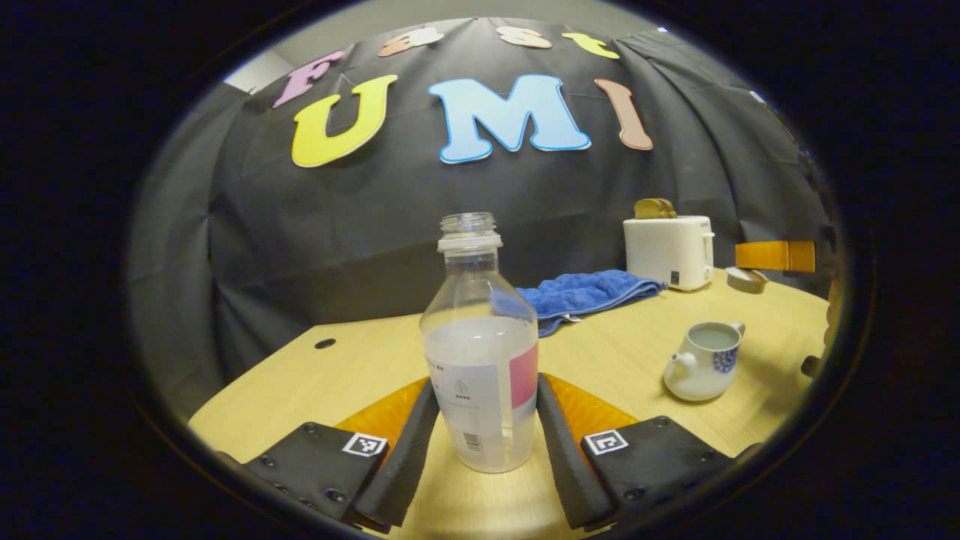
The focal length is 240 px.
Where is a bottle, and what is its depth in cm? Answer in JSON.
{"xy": [478, 321], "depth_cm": 9.9}
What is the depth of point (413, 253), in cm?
53.9
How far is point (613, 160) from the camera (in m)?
0.499
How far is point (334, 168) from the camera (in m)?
0.466
